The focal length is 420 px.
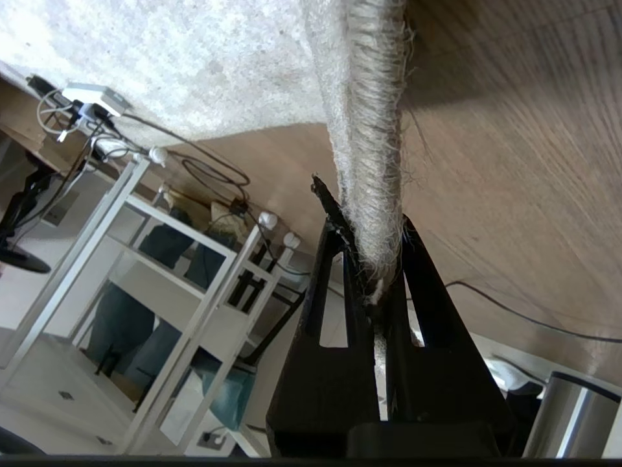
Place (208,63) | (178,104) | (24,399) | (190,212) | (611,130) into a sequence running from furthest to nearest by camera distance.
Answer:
1. (190,212)
2. (24,399)
3. (178,104)
4. (208,63)
5. (611,130)

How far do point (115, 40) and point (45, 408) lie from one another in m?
1.014

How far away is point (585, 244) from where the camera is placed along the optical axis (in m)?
0.483

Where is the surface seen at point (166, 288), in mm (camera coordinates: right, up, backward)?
(-498, -190, -1481)

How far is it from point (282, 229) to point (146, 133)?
51.3 cm

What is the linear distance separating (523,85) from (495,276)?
522mm

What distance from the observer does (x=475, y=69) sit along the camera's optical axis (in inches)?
12.18

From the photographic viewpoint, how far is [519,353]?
1.294 m

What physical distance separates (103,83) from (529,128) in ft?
2.579

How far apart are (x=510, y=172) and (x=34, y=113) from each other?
1.402m

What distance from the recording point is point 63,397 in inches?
49.04

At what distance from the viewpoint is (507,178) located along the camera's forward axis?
0.434 meters

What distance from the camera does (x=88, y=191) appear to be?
2.094 meters

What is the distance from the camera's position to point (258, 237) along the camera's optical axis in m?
1.248

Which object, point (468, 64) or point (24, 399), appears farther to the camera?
point (24, 399)

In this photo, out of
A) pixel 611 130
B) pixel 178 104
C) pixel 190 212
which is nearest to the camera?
pixel 611 130

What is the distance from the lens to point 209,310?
117.9 centimetres

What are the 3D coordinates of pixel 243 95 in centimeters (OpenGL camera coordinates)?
(-8.6, 17.9, -55.3)

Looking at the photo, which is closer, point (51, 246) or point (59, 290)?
point (59, 290)

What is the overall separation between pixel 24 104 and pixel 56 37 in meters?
0.750

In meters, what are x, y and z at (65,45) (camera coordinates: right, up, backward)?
(-0.408, 0.313, -0.718)

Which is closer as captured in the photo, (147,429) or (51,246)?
(147,429)

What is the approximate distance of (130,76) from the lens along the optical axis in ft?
2.337
